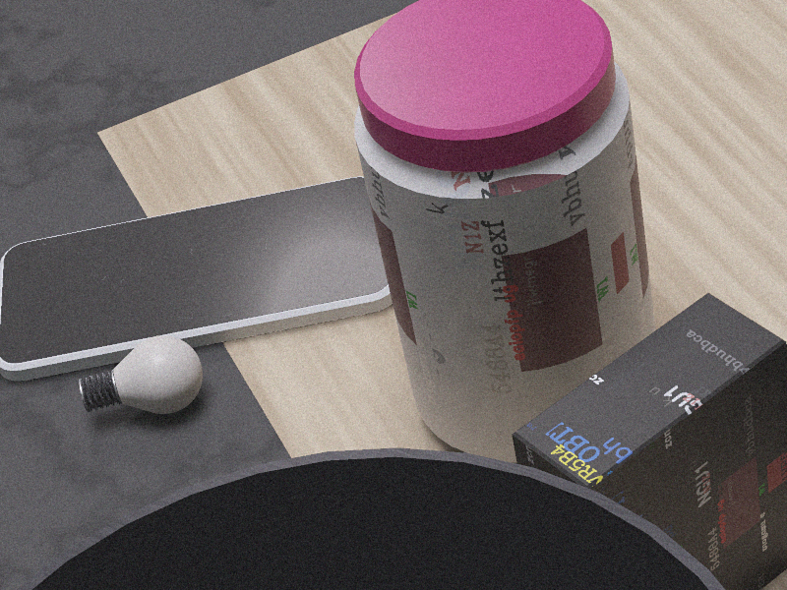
Prompt: How far is the bulb at (148, 379) from where the picture was taken?
(A) 122 centimeters
(B) 68 centimeters
(C) 219 centimeters
Response: (B) 68 centimeters

Prompt: Nearer to camera: the jar at (503, 206), or the phone at (190, 278)?
(A) the phone
(B) the jar
Response: (B) the jar

Prompt: Looking at this photo, would you say the spot at (371, 217) is nearer to the camera than the spot at (98, 573)?
(A) Yes
(B) No
Response: (B) No

Prompt: How much further away from here is the spot at (776, 413) than the spot at (569, 494)?
(A) 21 centimeters
(B) 7 centimeters
(C) 12 centimeters
(D) 4 centimeters
Response: (B) 7 centimeters

